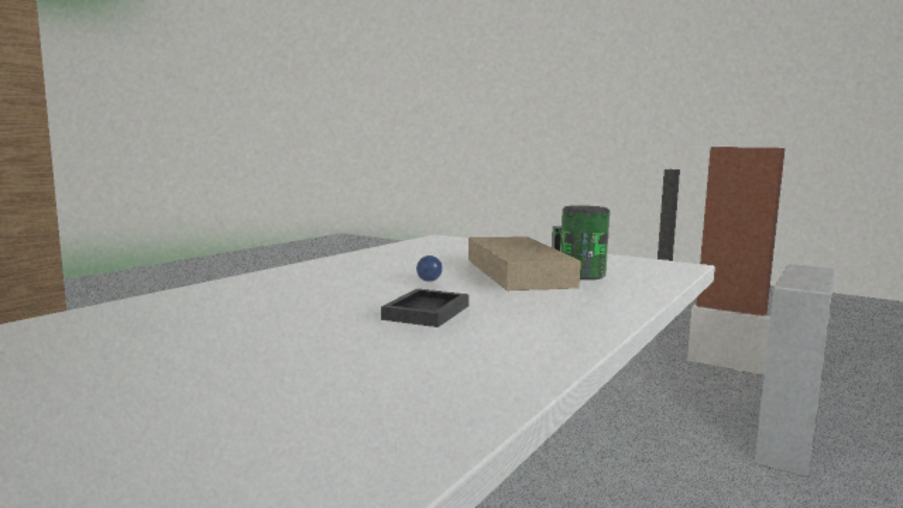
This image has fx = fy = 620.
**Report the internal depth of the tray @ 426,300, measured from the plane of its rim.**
8 millimeters

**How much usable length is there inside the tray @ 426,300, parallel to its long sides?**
85 millimeters

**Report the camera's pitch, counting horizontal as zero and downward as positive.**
10°

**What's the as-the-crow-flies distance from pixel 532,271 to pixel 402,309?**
244 millimeters

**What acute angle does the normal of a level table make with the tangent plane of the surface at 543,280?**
0°

